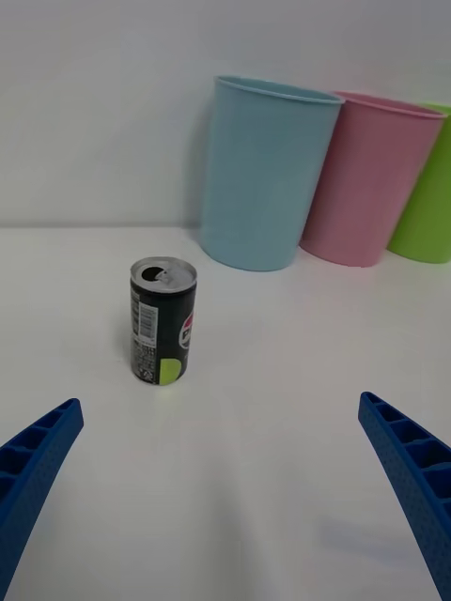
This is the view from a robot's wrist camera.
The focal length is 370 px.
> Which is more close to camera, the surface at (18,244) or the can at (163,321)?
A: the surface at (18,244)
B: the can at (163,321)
B
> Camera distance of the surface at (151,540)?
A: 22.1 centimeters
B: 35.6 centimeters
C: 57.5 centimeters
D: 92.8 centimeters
A
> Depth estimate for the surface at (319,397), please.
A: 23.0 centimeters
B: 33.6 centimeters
B
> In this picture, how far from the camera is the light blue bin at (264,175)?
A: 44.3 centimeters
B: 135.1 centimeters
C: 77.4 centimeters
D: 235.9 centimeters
A
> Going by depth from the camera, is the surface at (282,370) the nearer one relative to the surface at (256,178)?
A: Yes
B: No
A
